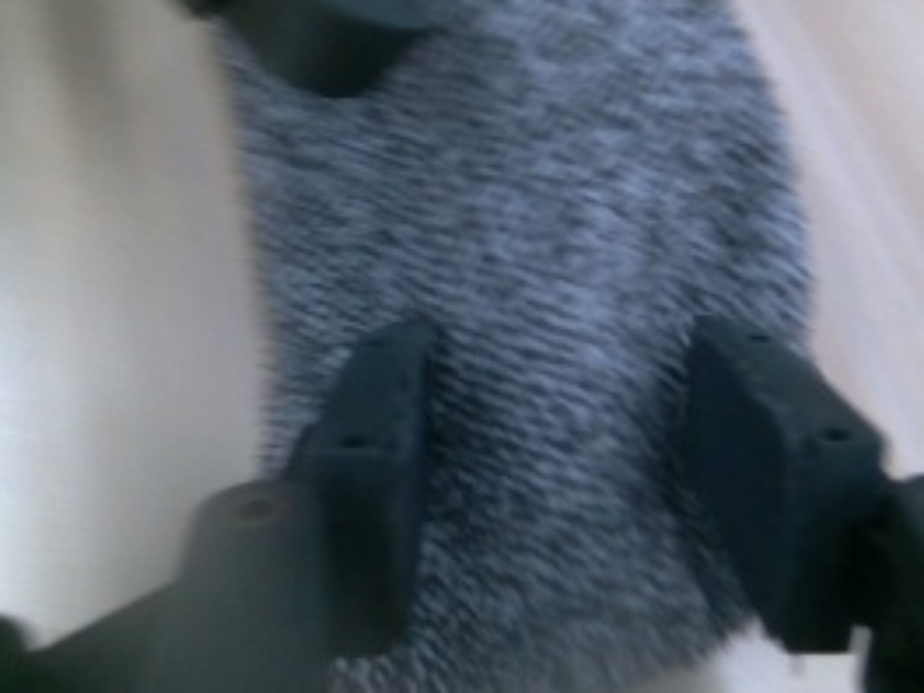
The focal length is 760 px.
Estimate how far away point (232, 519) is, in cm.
6.6
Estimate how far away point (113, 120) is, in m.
0.156
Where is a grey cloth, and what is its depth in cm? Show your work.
Location: (537, 197)
Edge pixels: (276, 339), (805, 286)
Span in pixels = sqrt((805 - 276)^2 + (339 - 286)^2) = 532 px
Actual span ≈ 7.1 cm
Depth = focal length * actual span / span in pixels = 760 * 7.1 / 532 = 10.1 cm
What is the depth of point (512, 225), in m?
0.099
